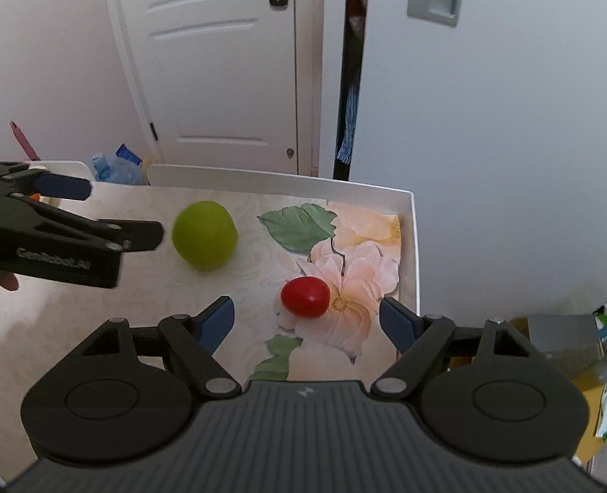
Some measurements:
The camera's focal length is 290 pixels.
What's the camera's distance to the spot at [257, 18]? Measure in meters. 0.779 meters.
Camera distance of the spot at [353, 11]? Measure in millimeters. 182 millimeters.
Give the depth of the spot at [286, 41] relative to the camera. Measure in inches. 33.1 inches.
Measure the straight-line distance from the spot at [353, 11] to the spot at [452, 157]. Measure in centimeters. 18.5 centimeters.
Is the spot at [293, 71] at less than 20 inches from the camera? No.
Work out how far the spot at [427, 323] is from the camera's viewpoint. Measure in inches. 3.9 inches.
